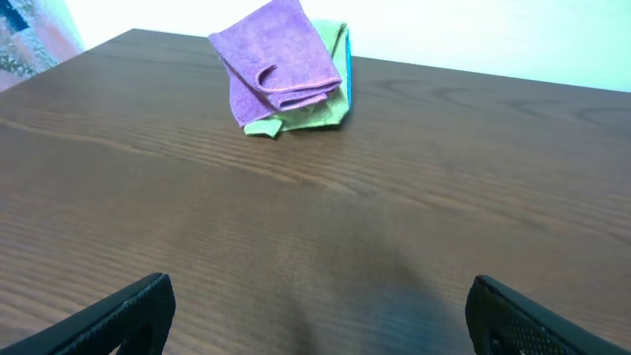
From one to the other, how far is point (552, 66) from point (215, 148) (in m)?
0.57

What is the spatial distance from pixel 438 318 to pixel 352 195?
13.6cm

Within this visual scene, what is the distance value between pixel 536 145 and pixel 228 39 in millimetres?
407

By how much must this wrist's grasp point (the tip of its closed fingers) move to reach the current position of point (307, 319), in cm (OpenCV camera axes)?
(-0.7, 6.9, 13.6)

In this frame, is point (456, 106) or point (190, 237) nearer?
point (190, 237)

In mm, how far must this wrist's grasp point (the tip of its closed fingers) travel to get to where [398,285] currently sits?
179

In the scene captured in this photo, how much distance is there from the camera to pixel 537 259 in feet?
0.91

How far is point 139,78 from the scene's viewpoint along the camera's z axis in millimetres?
497

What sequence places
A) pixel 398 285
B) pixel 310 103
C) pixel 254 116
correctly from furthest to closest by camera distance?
pixel 254 116 → pixel 310 103 → pixel 398 285

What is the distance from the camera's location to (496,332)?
8.1cm

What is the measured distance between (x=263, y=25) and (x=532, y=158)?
0.36 meters

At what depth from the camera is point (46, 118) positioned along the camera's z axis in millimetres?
408

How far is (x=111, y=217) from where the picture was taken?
29.4 cm

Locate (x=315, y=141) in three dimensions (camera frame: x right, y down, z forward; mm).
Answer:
(-4, -44, 391)

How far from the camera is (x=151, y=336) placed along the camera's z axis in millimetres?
84

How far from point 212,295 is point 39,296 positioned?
128 mm

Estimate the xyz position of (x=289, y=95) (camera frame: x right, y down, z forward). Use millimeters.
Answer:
(-30, -86, 335)

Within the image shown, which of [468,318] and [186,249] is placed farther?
[186,249]

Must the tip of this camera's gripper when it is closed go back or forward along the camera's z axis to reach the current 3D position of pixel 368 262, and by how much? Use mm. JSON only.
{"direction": "forward", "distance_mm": 173}

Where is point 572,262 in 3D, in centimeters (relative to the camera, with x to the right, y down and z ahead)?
(22.0, 7.4, 27.4)

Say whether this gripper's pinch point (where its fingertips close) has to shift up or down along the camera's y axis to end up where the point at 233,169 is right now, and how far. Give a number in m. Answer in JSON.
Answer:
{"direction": "up", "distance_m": 0.043}

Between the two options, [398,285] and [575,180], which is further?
[575,180]

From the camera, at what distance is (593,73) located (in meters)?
0.53

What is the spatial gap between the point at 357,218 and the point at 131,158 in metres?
0.26

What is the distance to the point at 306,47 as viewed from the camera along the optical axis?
359mm

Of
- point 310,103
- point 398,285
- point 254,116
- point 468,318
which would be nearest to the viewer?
point 468,318

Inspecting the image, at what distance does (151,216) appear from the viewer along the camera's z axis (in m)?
0.30
